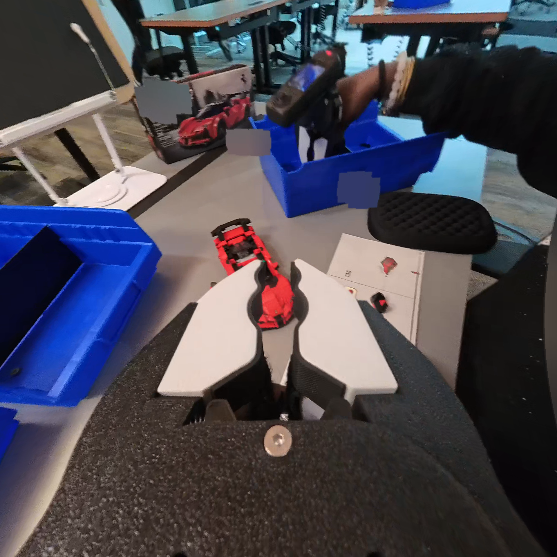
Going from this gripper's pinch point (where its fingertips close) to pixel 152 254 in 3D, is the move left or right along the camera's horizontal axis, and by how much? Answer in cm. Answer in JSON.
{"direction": "left", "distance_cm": 17.4}

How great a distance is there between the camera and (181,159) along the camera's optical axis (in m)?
0.591

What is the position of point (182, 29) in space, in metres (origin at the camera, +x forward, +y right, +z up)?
(1.887, -0.776, 2.008)

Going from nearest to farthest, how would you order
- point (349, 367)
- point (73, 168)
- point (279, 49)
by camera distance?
point (349, 367), point (73, 168), point (279, 49)

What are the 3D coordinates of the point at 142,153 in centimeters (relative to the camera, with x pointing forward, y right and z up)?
(216.8, -126.6, 115.6)

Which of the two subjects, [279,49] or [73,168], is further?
[279,49]

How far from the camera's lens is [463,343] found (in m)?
0.284

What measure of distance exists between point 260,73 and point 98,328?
3.705 m

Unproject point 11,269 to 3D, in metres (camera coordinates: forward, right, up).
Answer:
(0.288, -0.329, 0.012)

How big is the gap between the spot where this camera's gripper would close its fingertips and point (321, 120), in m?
0.320

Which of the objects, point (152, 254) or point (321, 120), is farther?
point (321, 120)

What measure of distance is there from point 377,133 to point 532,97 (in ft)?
0.887

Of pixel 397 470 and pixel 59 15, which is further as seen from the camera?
pixel 59 15

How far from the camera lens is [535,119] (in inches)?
11.63

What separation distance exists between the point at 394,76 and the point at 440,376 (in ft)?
1.390

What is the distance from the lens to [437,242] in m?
0.347

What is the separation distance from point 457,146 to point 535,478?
620 mm

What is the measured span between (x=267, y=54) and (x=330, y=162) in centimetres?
344.6

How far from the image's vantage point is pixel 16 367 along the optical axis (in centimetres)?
28.7

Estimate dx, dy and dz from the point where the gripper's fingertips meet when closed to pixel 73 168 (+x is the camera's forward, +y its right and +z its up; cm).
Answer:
(192.0, -180.8, 96.6)

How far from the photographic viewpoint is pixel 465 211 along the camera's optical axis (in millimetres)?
374

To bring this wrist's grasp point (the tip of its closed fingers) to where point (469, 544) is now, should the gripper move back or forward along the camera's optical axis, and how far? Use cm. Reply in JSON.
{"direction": "back", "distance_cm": 10.7}

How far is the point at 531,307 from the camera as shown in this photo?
0.759 feet

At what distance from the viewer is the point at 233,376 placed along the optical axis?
0.220ft

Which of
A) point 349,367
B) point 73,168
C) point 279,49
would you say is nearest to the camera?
point 349,367

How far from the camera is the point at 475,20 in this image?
3.693ft

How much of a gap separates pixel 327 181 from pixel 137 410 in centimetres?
39.2
